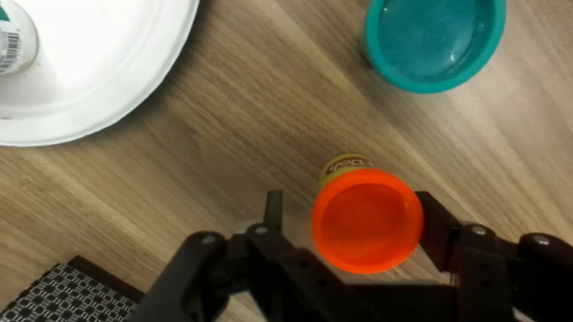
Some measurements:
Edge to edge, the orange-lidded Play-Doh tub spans 5 cm.
